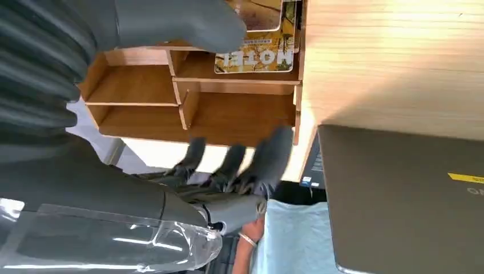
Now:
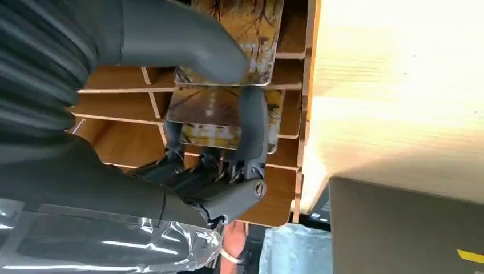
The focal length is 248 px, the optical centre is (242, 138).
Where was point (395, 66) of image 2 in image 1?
out of view
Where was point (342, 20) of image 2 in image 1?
out of view
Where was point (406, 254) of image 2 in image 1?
[399, 179]
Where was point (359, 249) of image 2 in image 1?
[353, 178]
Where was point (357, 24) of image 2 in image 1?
out of view
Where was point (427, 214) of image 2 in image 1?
[416, 148]
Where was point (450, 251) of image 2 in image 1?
[442, 177]
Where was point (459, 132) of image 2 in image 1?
[443, 45]
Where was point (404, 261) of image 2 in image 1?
[398, 184]
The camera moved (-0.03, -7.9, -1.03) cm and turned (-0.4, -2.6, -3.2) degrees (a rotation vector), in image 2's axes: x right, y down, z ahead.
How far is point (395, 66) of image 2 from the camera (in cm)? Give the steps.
Same point in image 1: out of view, so can't triangulate
Depth ≈ 20.6 cm
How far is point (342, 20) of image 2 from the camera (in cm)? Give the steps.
Same point in image 1: out of view, so can't triangulate
Depth ≈ 18.6 cm
